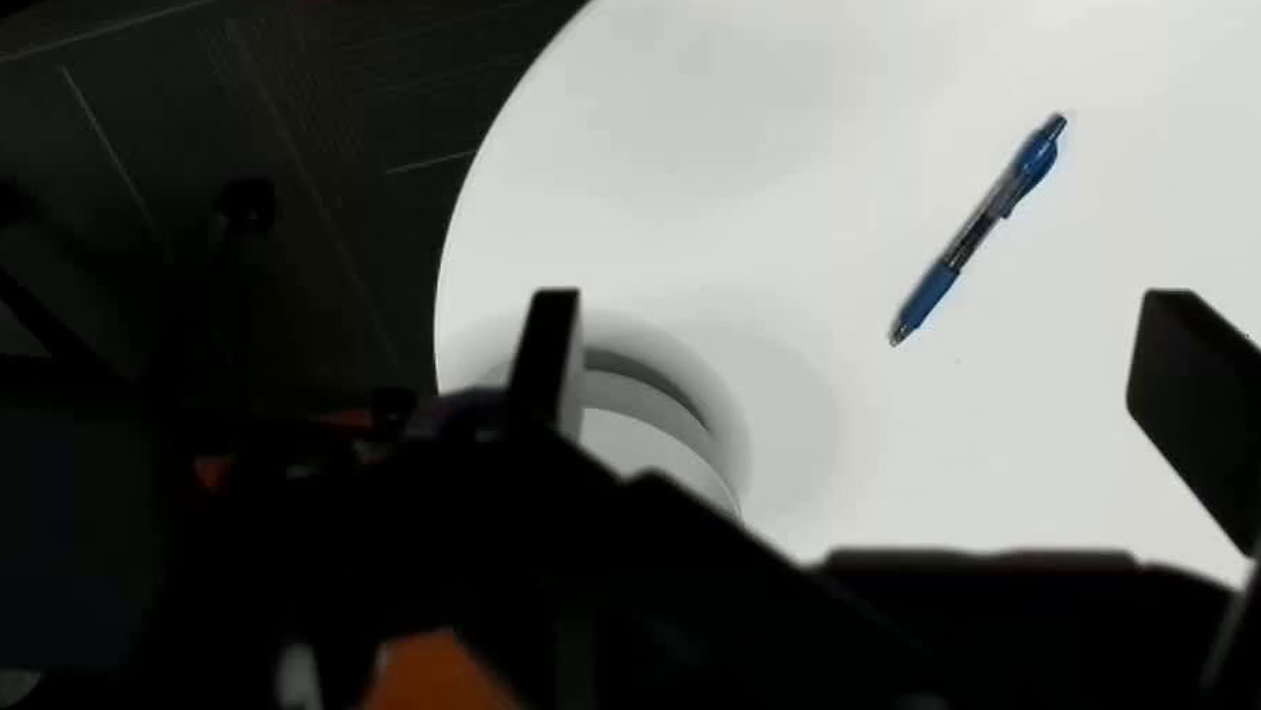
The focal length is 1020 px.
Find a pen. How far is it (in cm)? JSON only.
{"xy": [1035, 156], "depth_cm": 45.3}
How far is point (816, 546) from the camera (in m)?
0.57
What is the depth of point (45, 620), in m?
1.15
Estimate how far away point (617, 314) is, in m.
0.53
